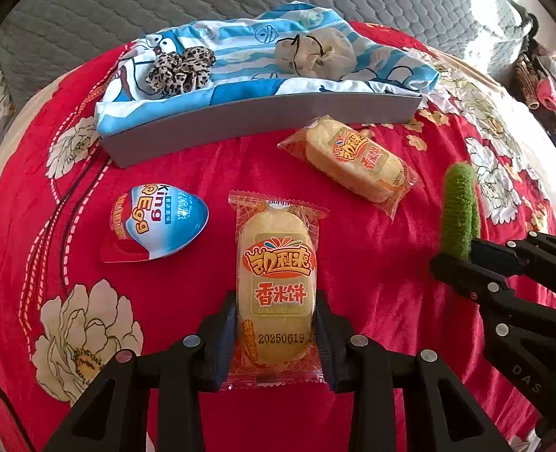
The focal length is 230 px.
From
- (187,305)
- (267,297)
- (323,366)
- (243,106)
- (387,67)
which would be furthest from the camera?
(387,67)

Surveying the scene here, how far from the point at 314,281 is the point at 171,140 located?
154 mm

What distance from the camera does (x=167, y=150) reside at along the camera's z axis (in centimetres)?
17.6

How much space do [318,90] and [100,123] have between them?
175 mm

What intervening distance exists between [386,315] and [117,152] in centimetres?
23.5

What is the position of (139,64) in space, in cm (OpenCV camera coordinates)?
(-15.6, -18.4, 18.2)

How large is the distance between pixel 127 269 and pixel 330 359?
0.140m

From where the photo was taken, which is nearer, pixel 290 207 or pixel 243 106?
pixel 290 207

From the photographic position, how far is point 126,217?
11.2cm

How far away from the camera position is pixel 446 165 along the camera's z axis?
17.2 cm

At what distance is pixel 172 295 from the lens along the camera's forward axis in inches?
5.14

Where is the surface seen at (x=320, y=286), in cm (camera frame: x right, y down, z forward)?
(2.5, 3.6, 13.2)

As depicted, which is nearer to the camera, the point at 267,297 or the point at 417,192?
the point at 267,297

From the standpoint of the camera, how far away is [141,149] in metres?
0.163

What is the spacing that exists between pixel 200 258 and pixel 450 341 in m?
0.178

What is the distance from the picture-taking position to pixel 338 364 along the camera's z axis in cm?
6.9

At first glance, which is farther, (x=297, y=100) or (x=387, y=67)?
(x=387, y=67)

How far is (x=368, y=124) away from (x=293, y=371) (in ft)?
0.717

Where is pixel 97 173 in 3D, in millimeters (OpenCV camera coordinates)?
(-165, -50, 164)

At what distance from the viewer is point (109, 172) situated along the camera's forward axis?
168mm

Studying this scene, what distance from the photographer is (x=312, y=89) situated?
0.164m

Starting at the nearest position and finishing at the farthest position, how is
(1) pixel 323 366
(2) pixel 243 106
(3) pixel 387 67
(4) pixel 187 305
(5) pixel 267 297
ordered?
(1) pixel 323 366, (5) pixel 267 297, (4) pixel 187 305, (2) pixel 243 106, (3) pixel 387 67

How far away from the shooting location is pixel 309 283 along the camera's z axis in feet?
0.354
